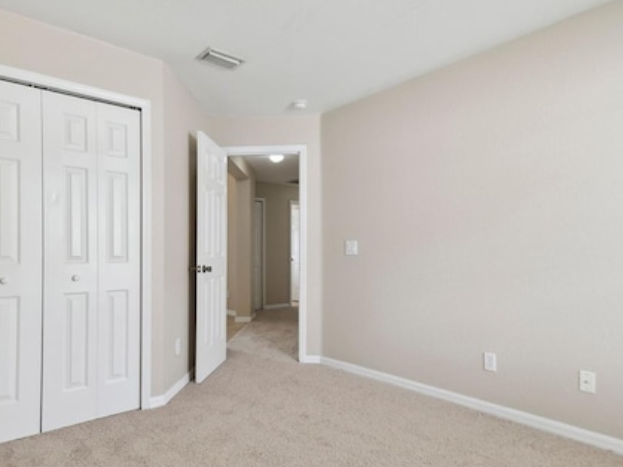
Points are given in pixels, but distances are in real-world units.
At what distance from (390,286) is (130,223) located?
6.60 feet

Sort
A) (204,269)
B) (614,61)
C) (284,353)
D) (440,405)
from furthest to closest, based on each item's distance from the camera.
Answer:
(284,353)
(204,269)
(440,405)
(614,61)

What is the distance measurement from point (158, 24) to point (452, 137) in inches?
80.0

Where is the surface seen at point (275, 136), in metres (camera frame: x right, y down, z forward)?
(-0.35, -0.93, 3.78)

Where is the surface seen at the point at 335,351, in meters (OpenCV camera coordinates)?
(0.22, 1.11, 3.51)

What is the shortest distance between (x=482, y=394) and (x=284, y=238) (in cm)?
558

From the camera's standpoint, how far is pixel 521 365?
236 centimetres

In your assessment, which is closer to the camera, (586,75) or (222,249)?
(586,75)

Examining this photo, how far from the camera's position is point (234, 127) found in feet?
12.6

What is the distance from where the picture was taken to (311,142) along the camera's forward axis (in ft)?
12.3

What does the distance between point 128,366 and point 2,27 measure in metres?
2.08

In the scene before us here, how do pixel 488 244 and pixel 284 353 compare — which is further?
pixel 284 353

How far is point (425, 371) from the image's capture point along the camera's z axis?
112 inches

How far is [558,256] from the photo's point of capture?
2.27 meters

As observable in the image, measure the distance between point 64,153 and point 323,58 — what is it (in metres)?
1.75

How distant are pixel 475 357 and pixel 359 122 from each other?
2.12 meters

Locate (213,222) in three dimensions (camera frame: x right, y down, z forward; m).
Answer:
(-0.86, -0.09, 3.36)

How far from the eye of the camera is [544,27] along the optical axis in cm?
238

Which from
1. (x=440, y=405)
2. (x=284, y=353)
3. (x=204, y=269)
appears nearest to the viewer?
(x=440, y=405)

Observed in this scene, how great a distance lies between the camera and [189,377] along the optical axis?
121 inches

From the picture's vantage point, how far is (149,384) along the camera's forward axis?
2.50 meters

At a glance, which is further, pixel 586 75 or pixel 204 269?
pixel 204 269

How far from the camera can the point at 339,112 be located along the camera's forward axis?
3594 millimetres
